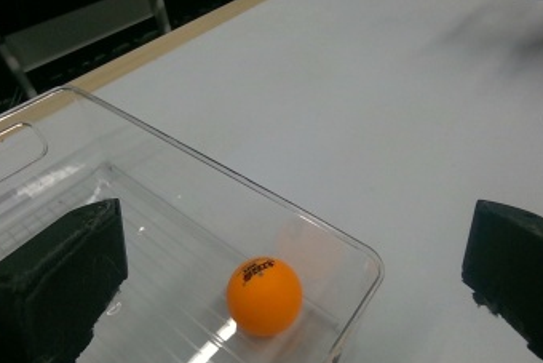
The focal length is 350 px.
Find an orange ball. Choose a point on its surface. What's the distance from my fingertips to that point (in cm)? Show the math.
Where the fingertips would meet: pixel (293, 211), depth ~ 11.4 cm
Orange ball: pixel (264, 295), depth ~ 17.0 cm
Forward = object depth - fingertip depth = 17.0 - 11.4 = 5.6 cm
Right of the fingertips ~ -0.9 cm
Down from the fingertips ~ 4.5 cm
Straight-line distance = sqrt(forward**2 + right**2 + down**2) = sqrt(5.6**2 + (-0.9)**2 + 4.5**2) = 7.2 cm
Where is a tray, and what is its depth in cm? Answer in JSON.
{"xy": [64, 154], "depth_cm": 31.3}
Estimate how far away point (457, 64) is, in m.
0.39
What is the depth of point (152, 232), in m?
0.26
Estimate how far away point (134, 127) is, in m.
0.23
